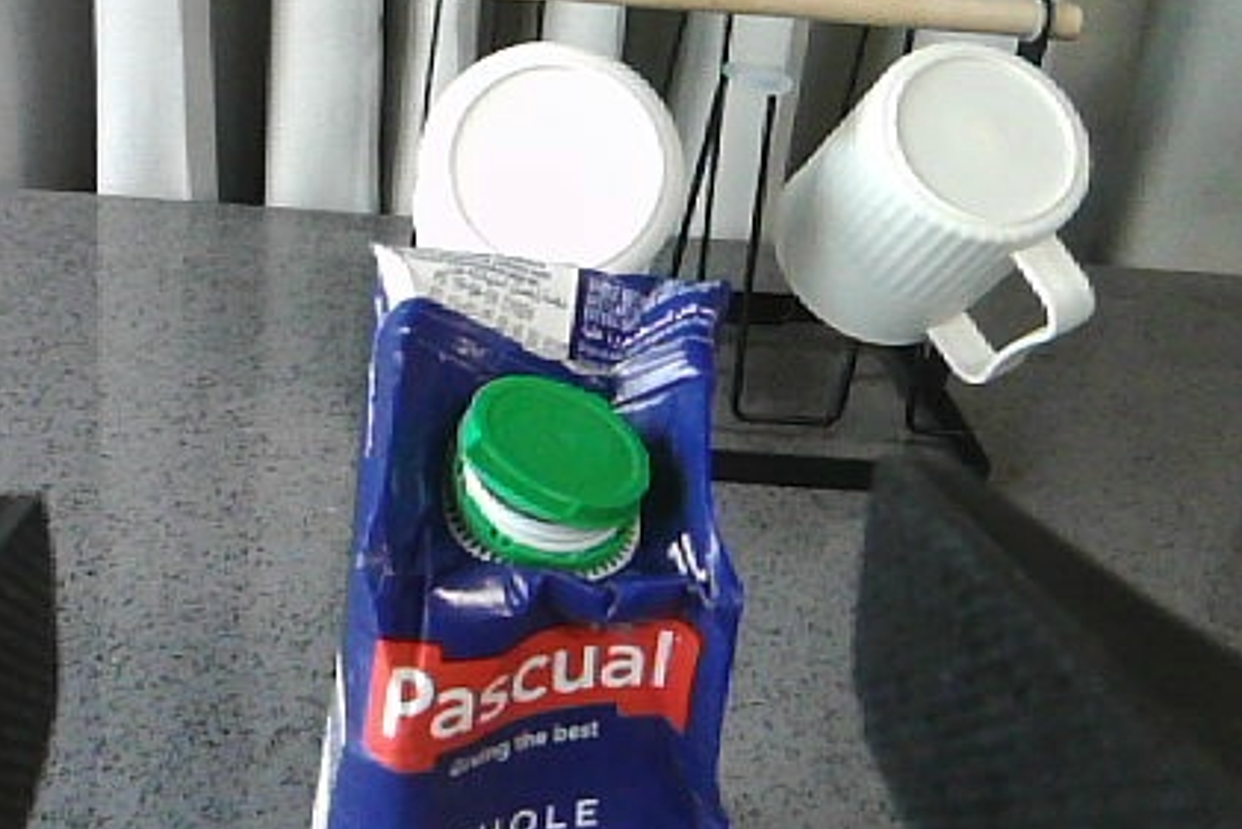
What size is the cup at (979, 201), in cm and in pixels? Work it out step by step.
Physical span ≈ 11.2 cm
Edge pixels: (859, 338), (1068, 101)
Span in the image = √((1068 − 859)² + (338 − 101)²) = 316 px
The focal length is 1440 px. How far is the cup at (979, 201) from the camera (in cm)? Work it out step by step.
Distance from the camera = focal length × physical span / span in the image = 1440 × 11.2 / 316 = 51.0 cm
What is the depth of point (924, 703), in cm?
9.9
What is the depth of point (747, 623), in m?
0.47
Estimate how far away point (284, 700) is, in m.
0.42
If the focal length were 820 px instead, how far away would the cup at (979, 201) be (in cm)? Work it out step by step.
Distance from the camera = focal length × physical span / span in the image = 820 × 11.2 / 316 = 29.1 cm
